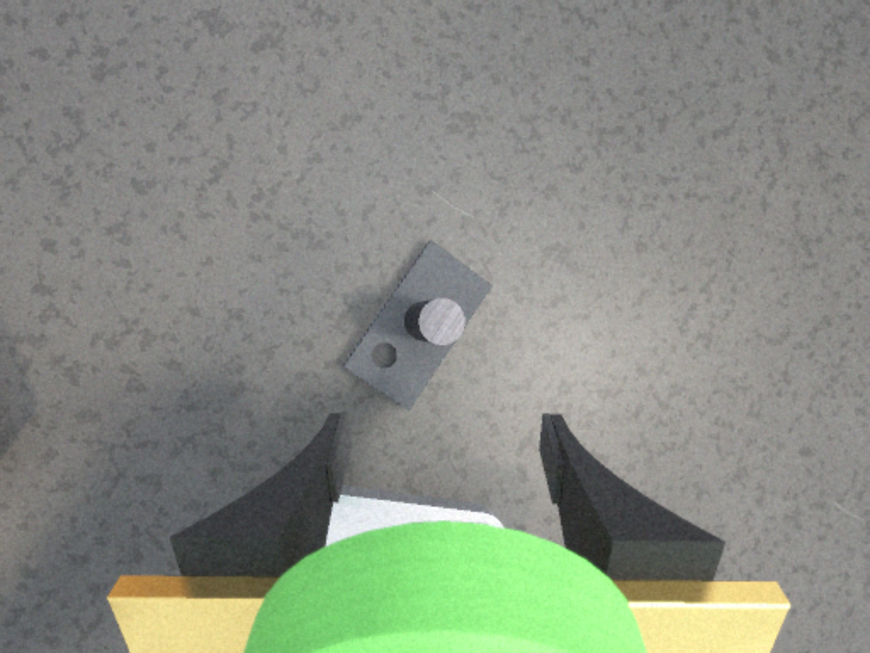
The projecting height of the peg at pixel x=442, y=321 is 1.5 inches.
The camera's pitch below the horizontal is 79 deg.
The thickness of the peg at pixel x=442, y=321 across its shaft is 0.7 inches.
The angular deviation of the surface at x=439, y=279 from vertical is 90 deg.
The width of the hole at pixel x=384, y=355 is 0.4 inches.
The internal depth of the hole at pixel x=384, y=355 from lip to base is 0.2 inches.
